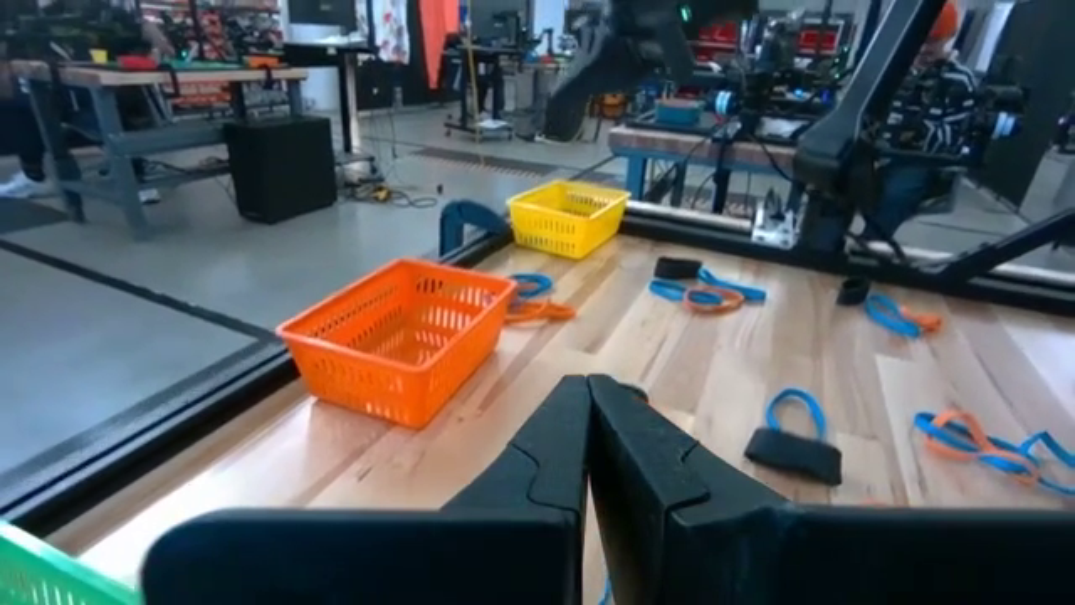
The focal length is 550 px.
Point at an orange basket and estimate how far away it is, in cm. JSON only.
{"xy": [390, 343], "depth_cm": 45.2}
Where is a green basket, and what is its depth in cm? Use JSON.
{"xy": [42, 577], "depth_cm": 19.7}
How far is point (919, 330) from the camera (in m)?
0.528
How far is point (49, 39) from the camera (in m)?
2.802
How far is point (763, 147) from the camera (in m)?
1.651
